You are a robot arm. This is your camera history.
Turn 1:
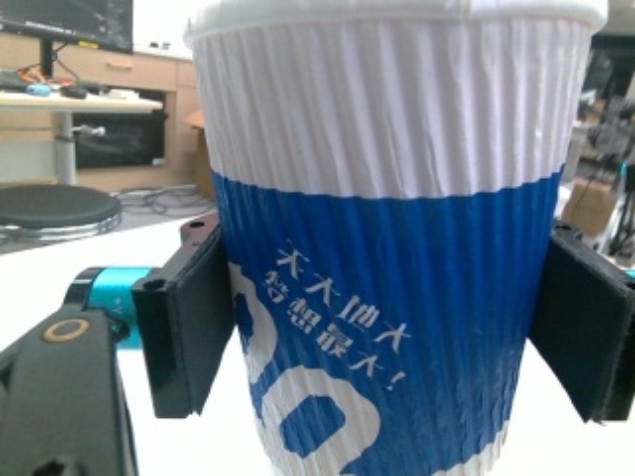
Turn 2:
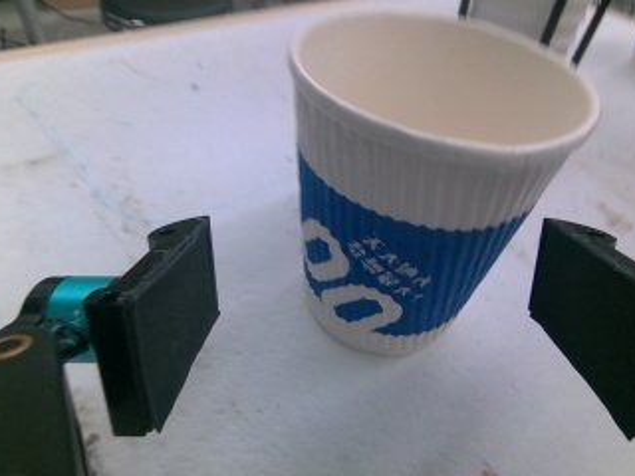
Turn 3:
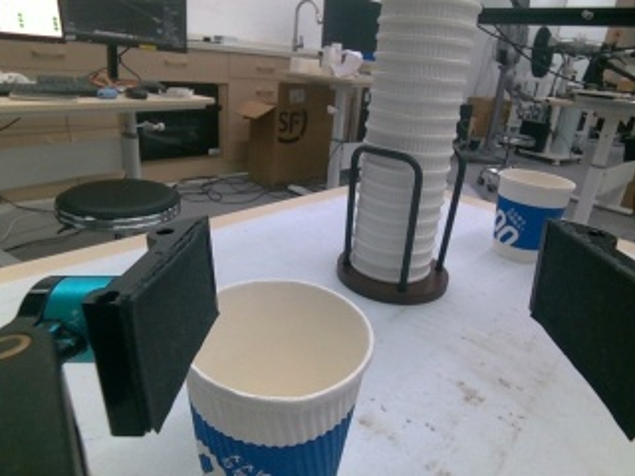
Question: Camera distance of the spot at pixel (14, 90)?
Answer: 129.7 centimeters

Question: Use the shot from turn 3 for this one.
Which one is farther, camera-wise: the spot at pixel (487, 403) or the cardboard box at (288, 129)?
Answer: The cardboard box at (288, 129)

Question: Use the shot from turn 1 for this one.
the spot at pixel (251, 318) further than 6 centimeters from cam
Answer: Yep

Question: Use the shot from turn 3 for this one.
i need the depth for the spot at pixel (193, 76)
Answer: 262.3 centimeters

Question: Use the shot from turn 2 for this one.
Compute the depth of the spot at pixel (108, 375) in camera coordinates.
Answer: 7.1 centimeters

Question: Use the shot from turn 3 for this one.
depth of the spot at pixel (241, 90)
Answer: 287.0 centimeters

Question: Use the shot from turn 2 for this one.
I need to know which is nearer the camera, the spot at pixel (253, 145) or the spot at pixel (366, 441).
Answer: The spot at pixel (366, 441)

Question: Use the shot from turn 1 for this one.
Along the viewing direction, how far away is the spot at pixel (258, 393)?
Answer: 8.9 centimeters

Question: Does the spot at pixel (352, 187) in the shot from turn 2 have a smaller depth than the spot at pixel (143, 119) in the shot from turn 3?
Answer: Yep

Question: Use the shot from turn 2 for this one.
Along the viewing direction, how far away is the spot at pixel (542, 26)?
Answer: 26.8 centimeters

